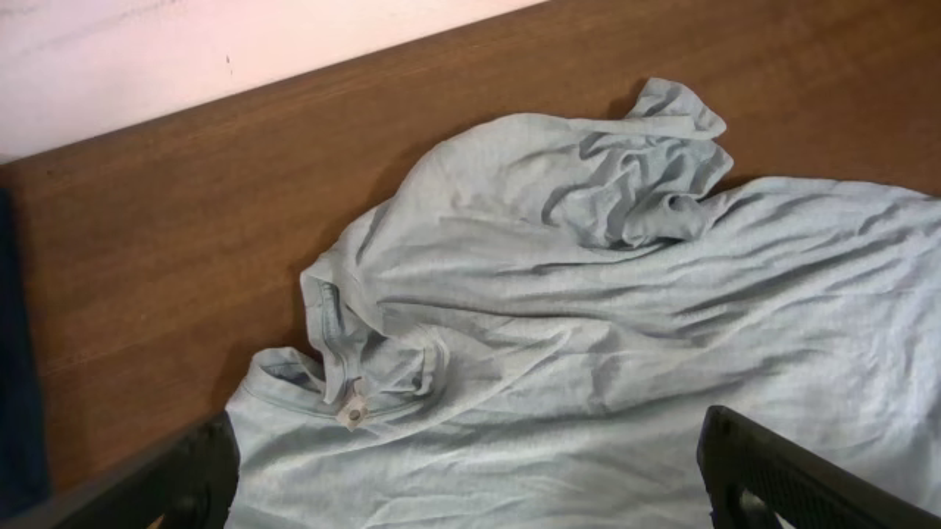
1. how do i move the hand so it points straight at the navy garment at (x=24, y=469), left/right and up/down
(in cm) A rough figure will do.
left by 25 and down by 15
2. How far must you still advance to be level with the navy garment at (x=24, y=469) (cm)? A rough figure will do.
12
